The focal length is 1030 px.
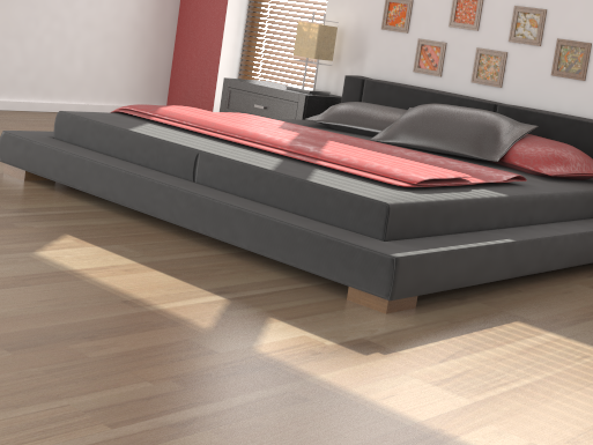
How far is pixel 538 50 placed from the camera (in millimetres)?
5448

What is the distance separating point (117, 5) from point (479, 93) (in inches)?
109

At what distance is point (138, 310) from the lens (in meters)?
2.88

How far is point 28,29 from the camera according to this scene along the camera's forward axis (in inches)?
261

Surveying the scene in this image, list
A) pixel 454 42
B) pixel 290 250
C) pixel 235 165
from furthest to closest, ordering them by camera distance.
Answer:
pixel 454 42, pixel 235 165, pixel 290 250

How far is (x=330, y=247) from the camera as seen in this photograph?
3.29 m

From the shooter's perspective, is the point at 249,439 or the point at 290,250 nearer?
the point at 249,439

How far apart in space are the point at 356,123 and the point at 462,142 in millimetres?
681

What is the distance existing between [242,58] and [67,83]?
48.6 inches

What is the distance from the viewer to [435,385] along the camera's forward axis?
2609mm

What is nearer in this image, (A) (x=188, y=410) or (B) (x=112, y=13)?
(A) (x=188, y=410)

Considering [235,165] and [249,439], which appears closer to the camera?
[249,439]

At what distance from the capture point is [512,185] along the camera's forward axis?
166 inches

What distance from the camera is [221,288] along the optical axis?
322 cm

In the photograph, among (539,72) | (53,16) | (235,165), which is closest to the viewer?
(235,165)

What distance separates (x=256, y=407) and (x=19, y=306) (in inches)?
32.0

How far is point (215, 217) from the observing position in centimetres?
363

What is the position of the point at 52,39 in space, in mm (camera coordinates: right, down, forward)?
(-1609, -1207, 6774)

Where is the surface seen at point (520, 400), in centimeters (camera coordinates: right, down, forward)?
(56, 44, 259)

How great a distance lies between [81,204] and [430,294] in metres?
1.50

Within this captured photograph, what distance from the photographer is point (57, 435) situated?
2.04 meters

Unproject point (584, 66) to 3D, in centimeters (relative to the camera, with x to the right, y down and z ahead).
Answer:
(151, -82, 526)

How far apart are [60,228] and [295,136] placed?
1.13m
